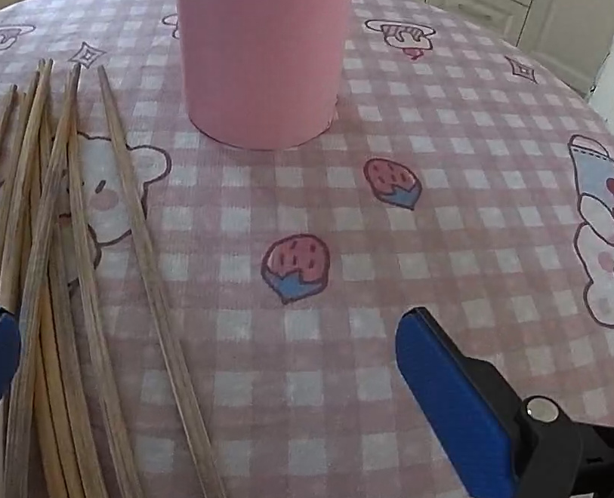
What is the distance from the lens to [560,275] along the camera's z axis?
192 millimetres

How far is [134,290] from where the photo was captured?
0.532 feet

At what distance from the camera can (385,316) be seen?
171 millimetres

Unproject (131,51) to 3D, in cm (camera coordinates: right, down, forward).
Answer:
(-10.5, -12.0, 25.1)

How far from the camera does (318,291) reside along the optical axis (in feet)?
0.57

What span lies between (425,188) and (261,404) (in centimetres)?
12.3

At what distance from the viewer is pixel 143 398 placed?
0.14 metres

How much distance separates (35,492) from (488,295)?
0.18 meters

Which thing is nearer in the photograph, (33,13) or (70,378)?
(70,378)

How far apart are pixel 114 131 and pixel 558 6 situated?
5.568ft

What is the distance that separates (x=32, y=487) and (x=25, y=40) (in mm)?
282

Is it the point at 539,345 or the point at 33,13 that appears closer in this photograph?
the point at 539,345

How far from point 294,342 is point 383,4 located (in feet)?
0.93

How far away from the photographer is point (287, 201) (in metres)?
0.20

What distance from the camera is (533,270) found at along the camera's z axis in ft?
0.63

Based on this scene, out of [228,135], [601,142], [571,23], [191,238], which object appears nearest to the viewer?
[191,238]

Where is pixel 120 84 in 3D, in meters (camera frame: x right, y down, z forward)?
(-0.102, -0.090, 0.231)

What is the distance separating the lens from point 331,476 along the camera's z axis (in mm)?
134

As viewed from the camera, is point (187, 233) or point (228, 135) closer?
point (187, 233)

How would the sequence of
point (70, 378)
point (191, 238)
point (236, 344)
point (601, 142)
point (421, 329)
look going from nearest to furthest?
point (421, 329)
point (70, 378)
point (236, 344)
point (191, 238)
point (601, 142)

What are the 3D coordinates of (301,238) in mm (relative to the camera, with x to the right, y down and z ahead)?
(-2, -4, 187)

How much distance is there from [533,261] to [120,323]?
0.570 ft

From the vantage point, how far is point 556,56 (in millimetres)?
1463
